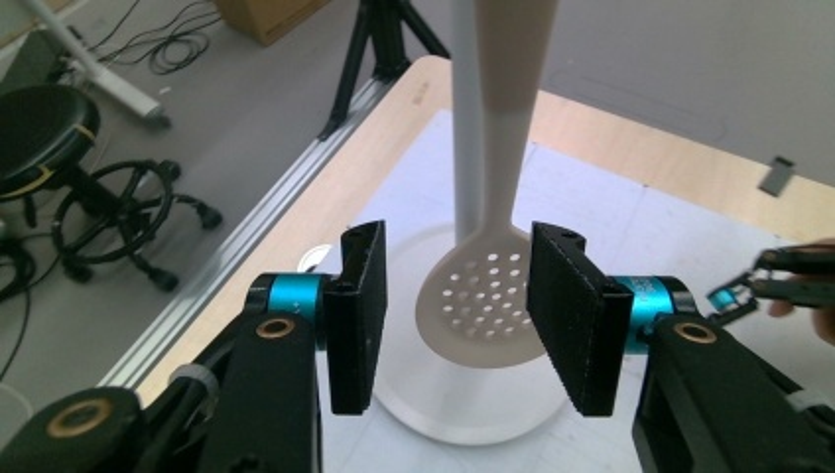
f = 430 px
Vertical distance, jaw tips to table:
11.4 in
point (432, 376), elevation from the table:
0.7 in
